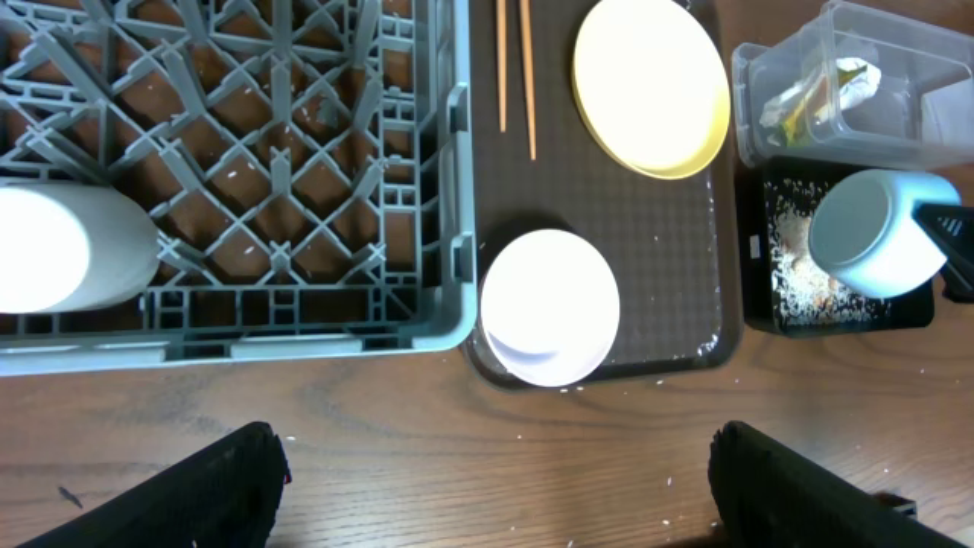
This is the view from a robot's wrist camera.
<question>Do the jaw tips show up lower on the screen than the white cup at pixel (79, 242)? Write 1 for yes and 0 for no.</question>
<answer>1</answer>
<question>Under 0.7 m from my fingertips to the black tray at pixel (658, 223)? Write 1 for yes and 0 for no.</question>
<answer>1</answer>
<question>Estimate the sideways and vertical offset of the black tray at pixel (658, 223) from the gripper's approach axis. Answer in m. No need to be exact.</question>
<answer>Right: 0.16 m; down: 0.09 m</answer>
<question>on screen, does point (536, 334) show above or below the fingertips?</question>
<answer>Above</answer>
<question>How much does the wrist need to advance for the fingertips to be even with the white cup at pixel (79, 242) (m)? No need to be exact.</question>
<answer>Approx. 0.14 m</answer>
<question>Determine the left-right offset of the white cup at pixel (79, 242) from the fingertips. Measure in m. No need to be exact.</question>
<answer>Left: 0.19 m</answer>
